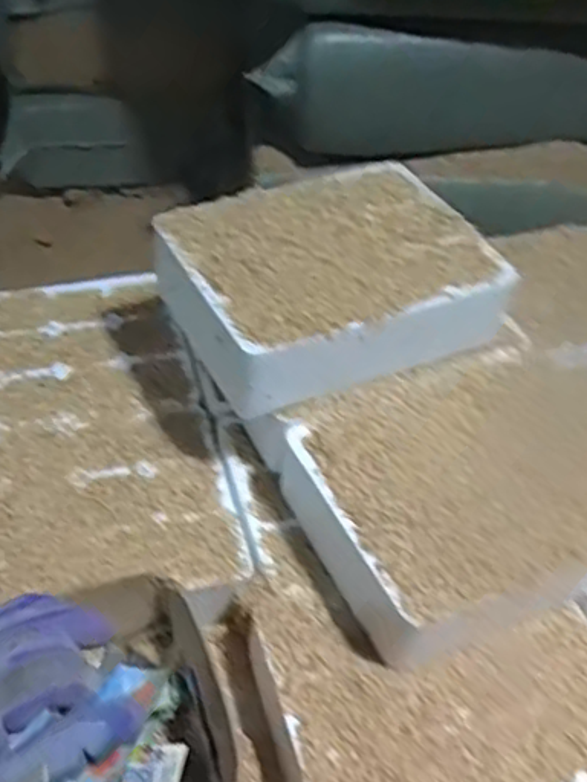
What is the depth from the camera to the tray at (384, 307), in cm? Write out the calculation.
Edge pixels: (181, 329), (483, 235)
Real span parallel to the image plane ≈ 26.1 cm
Span in pixels = √((483 − 181)² + (329 − 235)²) = 316 px
Focal length ≈ 850 px
Distance = focal length × real span ÷ span in pixels = 850 × 26.1 ÷ 316 = 70.2 cm
